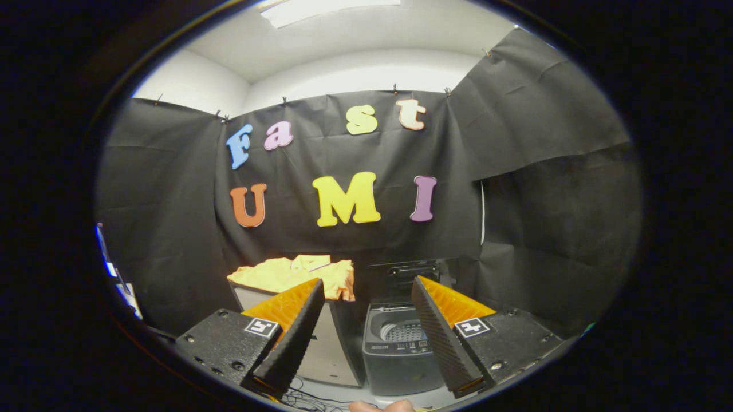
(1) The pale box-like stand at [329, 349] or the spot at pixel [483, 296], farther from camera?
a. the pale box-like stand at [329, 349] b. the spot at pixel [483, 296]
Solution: b.
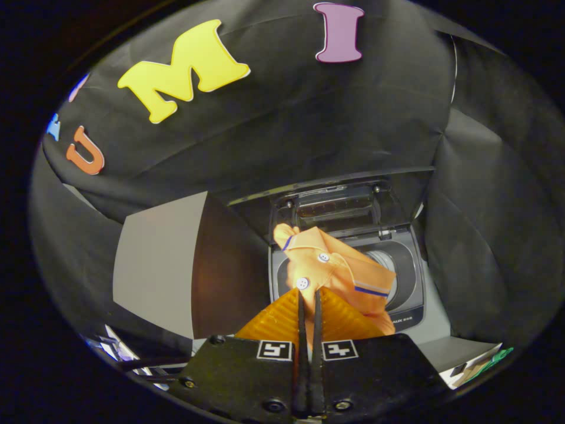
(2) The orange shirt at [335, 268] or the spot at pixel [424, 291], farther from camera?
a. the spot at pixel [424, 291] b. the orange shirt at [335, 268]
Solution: a.
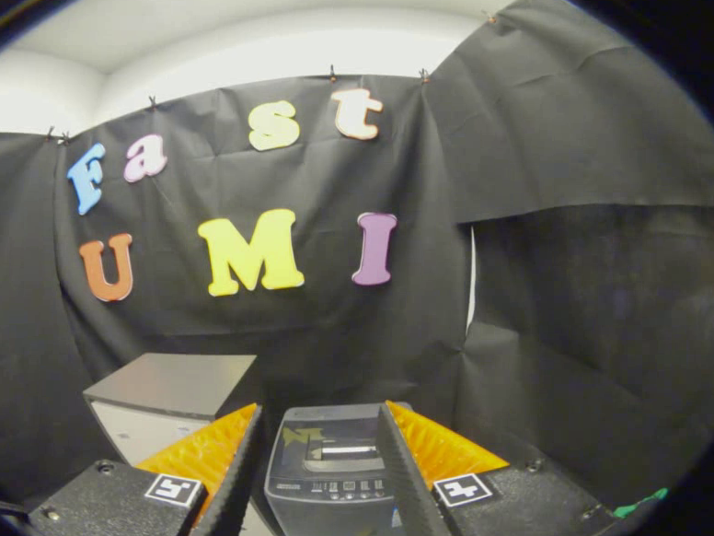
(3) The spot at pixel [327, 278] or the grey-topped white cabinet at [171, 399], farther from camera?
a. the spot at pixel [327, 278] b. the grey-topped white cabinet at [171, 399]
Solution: a.
